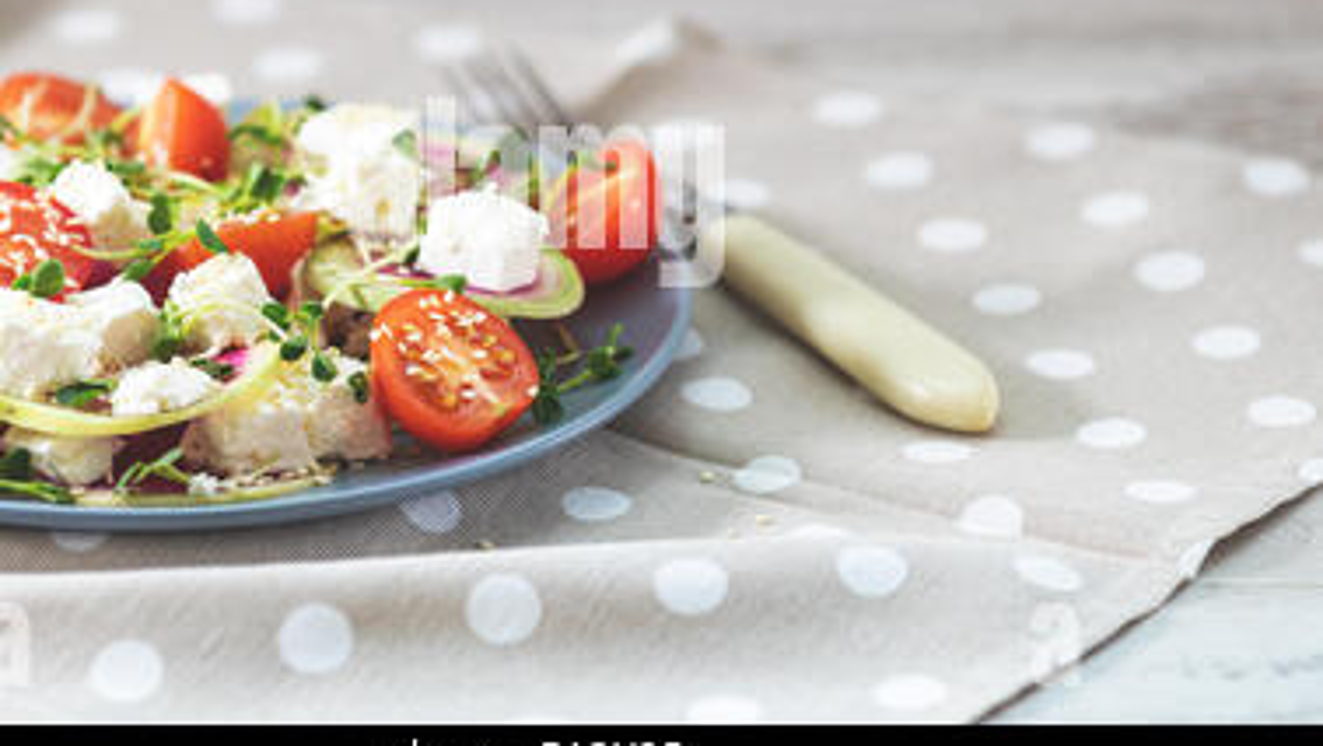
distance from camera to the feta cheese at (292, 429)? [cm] 62.1 cm.
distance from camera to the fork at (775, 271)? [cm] 73.8 cm.
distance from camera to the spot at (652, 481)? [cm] 66.2 cm.
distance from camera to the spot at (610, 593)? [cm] 60.0 cm.
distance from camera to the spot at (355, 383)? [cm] 63.1 cm.
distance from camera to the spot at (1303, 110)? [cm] 92.4 cm.
